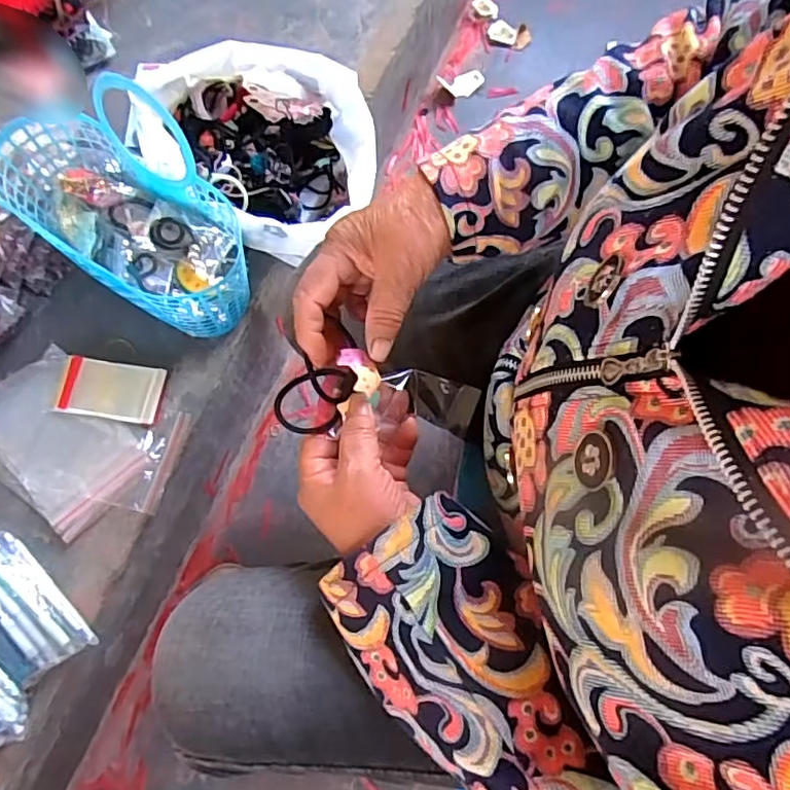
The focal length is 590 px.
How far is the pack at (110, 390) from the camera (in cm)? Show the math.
Edge pixels: (60, 381), (161, 398)
Physical size ≈ 11.8 cm
Size in pixels = √((161 − 60)² + (398 − 381)²) = 102 px
Distance = focal length × physical size ÷ size in pixels = 590 × 11.8 ÷ 102 = 68.3 cm
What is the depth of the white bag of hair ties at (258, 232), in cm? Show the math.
Edge pixels: (158, 62), (295, 266)
Physical size ≈ 29.4 cm
Size in pixels = √((295 − 158)² + (266 − 62)²) = 246 px
Distance = focal length × physical size ÷ size in pixels = 590 × 29.4 ÷ 246 = 70.5 cm
